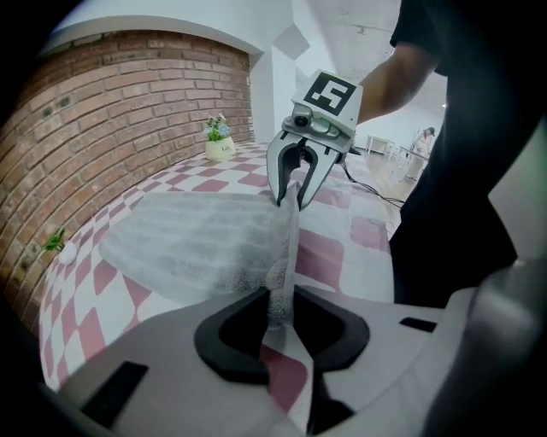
Which is further off, the spot at pixel (380,229) or the spot at pixel (391,181)? Answer in a sentence.
=> Depth comparison of the spot at pixel (380,229) and the spot at pixel (391,181): the farther is the spot at pixel (391,181).
How far would I have to move to get from the spot at pixel (353,234) to the spot at pixel (214,122) in a straight line? Answer in a sentence.
=> Between the spot at pixel (353,234) and the spot at pixel (214,122), the distance is 60.3 centimeters.
please estimate depth for the spot at pixel (353,234)
Answer in a sentence.
=> From the lens, the spot at pixel (353,234) is about 17.1 centimeters away.
Compare the depth of the spot at pixel (214,122) and the spot at pixel (345,117). Which is farther? Answer in a sentence.
=> Between the spot at pixel (214,122) and the spot at pixel (345,117), the one lying at greater depth is the spot at pixel (214,122).
From where this photo was taken, how far away is the spot at pixel (241,169)? Answer in a sentence.
=> The spot at pixel (241,169) is at a depth of 36.9 centimeters.
From the camera, how far is the spot at pixel (175,127)? Answer in a sentence.
=> The z-distance from the camera to the spot at pixel (175,127) is 44.2 centimeters.
